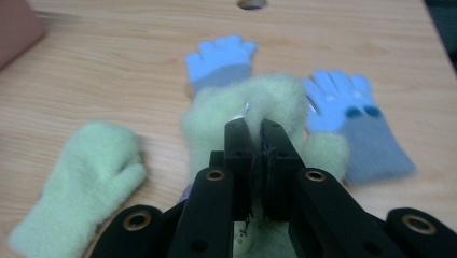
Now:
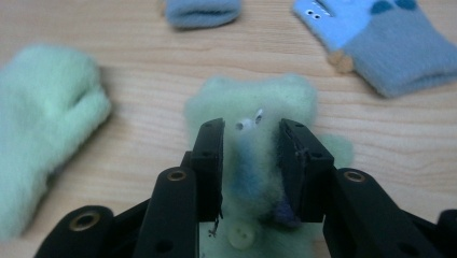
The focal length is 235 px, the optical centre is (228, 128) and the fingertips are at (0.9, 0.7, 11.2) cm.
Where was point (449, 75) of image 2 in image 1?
[396, 175]
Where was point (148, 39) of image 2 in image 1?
[176, 116]
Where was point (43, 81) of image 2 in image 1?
[101, 152]
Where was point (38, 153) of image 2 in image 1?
[93, 209]
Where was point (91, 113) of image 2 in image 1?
[131, 177]
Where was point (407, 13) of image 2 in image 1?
[373, 120]
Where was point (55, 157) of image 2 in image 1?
[105, 213]
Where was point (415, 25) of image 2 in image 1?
[378, 131]
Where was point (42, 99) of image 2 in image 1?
[98, 166]
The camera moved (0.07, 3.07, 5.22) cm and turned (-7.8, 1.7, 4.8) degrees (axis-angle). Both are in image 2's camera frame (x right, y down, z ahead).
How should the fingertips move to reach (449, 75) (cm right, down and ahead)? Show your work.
Match in image 1: (396, 175)
Lens distortion: small
Corrected for the turn = (396, 175) rotated by (7.8, -1.7, -4.8) degrees = (385, 128)
Disparity in x = 385 − 449 = -64 px
Pixels from centre = 385 − 228 = 157 px
Depth = (focal length × move right − pixels from centre × move ahead) / disparity = (235 × 0.07 − 157 × 5.22) / (-64) = (16.45 − 819.54) / (-64) = -803.09 / (-64) = 12.5 cm
Right of the camera ≈ 11.9 cm
Down from the camera ≈ -2.9 cm
Offset = (right, down, depth) − fingertips = (11.9, -2.9, 12.5) − (0.9, 0.7, 11.2) = (11.0, -3.6, 1.3) cm
Between the fingers? no
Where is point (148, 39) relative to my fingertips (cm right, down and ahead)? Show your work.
Match in image 1: (176, 116)
Lens distortion: small
Corrected for the turn = (176, 116) rotated by (7.8, -1.7, -4.8) degrees = (166, 88)
Disparity in y = 88 − 39 = 49 px
Pixels from centre = 88 − 128 = -40 px
Depth = (focal length × move down − pixels from centre × move ahead) / disparity = (235 × 3.07 − (-40) × 5.22) / 49 = (721.45 − (-208.8)) / 49 = 930.25 / 49 = 19.0 cm
Right of the camera = (x − centre x) × depth / focal length = (148 − 228) × 19.0 / 235 = -6.5 cm
Down from the camera = (y − centre y) × depth / focal length = (39 − 128) × 19.0 / 235 = -7.2 cm
Offset = (right, down, depth) − fingertips = (-6.5, -7.2, 19.0) − (0.9, 0.7, 11.2) = (-7.4, -7.9, 7.8) cm
Between the fingers? no
